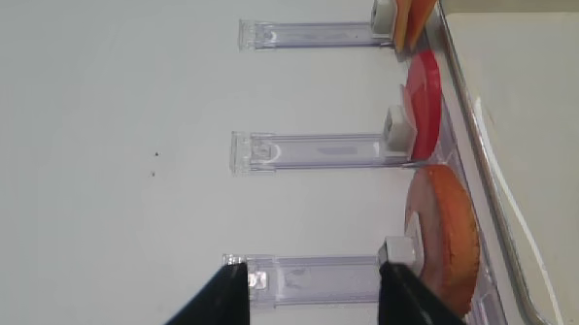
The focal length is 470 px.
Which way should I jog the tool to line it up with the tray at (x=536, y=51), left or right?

right

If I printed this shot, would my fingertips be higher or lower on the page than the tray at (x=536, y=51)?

lower

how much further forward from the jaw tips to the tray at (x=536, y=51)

approximately 37.4 centimeters

